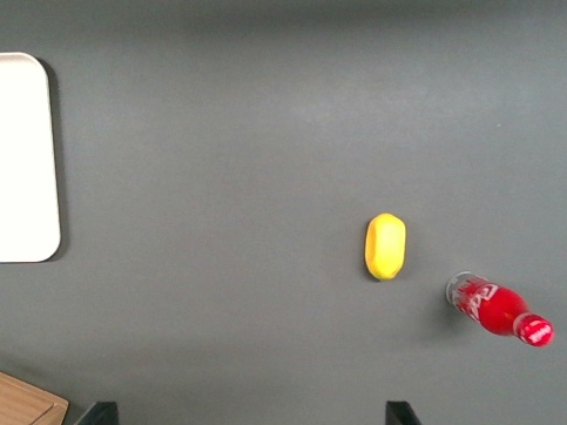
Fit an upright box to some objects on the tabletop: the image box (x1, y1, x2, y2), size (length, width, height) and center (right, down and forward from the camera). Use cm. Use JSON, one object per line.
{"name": "red soda bottle", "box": [446, 272, 554, 348], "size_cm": [4.4, 3.9, 19.0], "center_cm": [22.8, 10.1, 50.5]}
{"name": "yellow object", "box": [365, 214, 406, 281], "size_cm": [8.1, 4.6, 4.0], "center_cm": [12.7, 4.4, 57.9]}

